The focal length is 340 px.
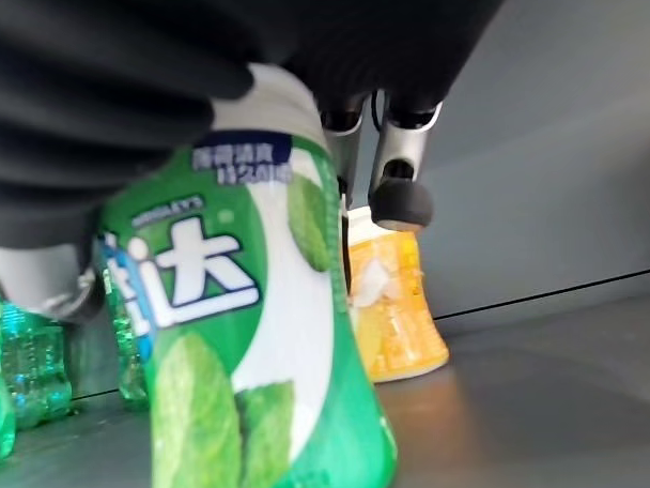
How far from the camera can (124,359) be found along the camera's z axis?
0.238 m

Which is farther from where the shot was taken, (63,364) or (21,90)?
(63,364)

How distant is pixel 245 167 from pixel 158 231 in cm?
2.0

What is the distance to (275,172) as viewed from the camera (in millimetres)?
64

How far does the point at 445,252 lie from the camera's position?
0.869 ft

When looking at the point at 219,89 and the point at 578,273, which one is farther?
the point at 578,273

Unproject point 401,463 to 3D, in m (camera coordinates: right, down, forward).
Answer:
(0.019, 0.055, 0.083)

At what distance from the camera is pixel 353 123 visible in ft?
0.380

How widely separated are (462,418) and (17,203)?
0.119 m

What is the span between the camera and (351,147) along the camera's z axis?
12.1 centimetres

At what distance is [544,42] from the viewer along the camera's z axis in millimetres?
274

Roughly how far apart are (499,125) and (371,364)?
0.697 ft

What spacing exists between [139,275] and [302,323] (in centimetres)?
3.2

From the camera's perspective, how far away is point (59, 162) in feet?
0.159

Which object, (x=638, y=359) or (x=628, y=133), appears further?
(x=628, y=133)

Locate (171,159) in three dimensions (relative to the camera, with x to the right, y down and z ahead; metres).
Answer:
(-0.028, -0.015, 0.060)

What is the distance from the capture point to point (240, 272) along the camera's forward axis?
0.060 m

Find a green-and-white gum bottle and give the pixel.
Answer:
(261, 342)
